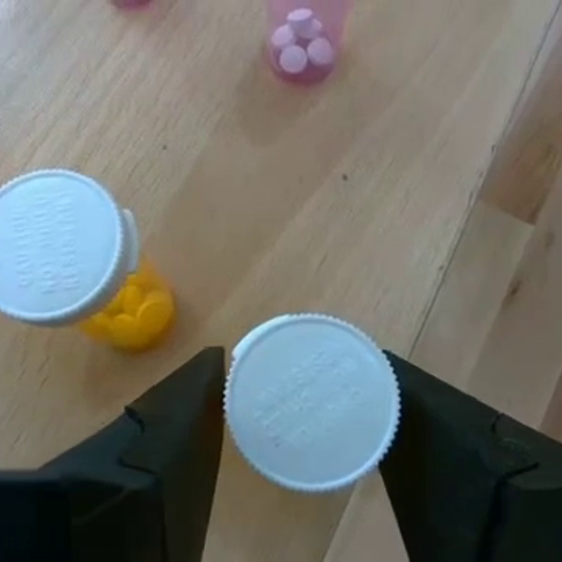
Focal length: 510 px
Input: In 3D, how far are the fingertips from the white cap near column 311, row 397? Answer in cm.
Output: 3.4cm
